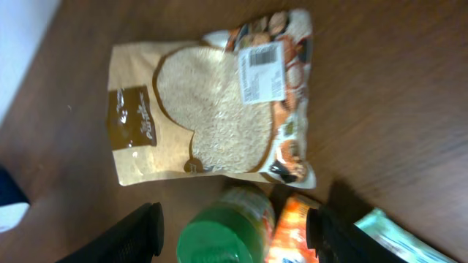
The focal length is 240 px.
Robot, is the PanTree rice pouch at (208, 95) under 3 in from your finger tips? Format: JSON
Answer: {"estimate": false}
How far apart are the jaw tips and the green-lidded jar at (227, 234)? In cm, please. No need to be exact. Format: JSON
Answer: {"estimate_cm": 8}
